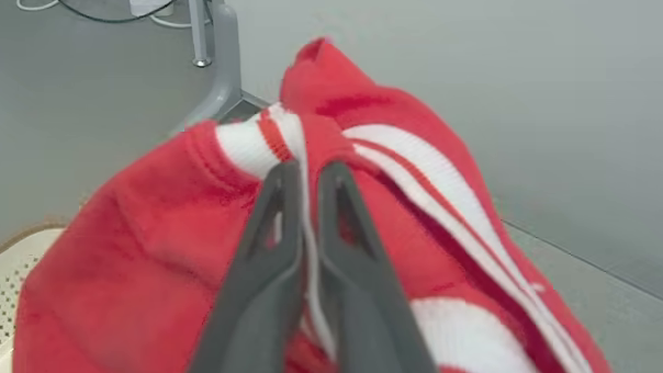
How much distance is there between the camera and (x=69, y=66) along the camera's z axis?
1.03 metres

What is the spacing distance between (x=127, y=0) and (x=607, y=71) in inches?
38.31

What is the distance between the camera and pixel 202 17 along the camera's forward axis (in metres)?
0.89

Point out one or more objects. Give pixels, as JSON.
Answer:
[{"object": "garment", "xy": [150, 332]}]

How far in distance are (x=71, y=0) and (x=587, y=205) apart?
108.5 cm

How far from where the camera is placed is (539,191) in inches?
29.06

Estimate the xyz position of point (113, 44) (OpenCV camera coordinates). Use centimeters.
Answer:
(-44.4, -29.1, 107.0)

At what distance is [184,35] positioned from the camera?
1.10 metres

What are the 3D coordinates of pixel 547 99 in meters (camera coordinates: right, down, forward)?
(0.256, -0.105, 0.638)

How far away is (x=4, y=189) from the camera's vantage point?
0.86 metres

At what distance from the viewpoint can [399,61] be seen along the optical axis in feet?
2.35

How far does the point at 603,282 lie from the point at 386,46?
405mm

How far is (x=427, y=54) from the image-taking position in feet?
2.25

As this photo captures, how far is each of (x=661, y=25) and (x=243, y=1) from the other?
0.55 m

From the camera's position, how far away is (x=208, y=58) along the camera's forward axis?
958mm
